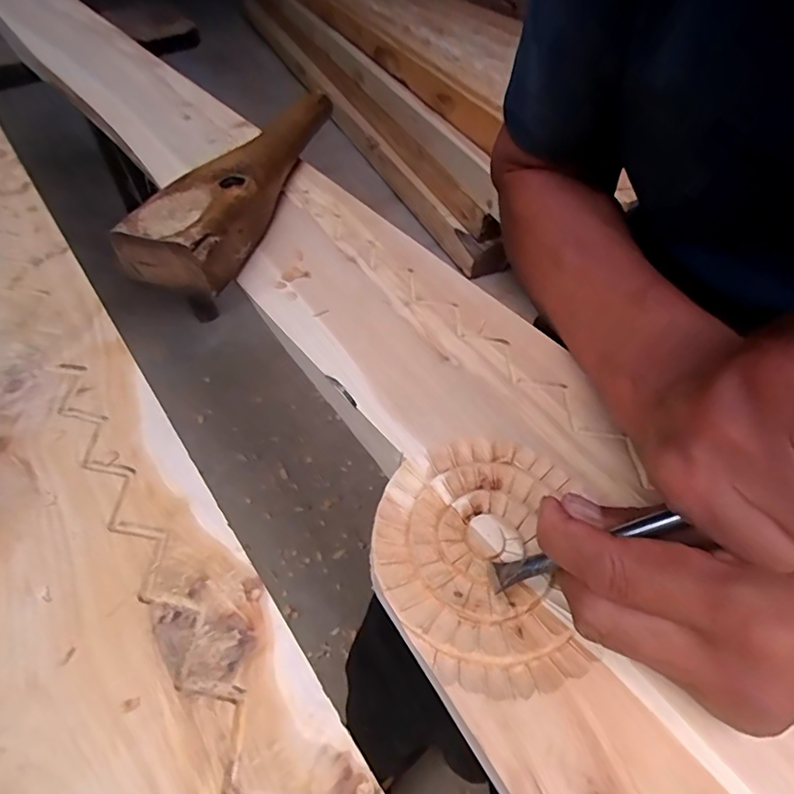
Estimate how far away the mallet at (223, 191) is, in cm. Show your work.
Edges: (123, 269), (332, 104)
True size ≈ 21.9 cm
Size in the image = sqrt((332 - 123)^2 + (269 - 104)^2) = 266 px
Focal length ≈ 500 px
Depth = focal length * true size / size in the image = 500 * 21.9 / 266 = 41.2 cm
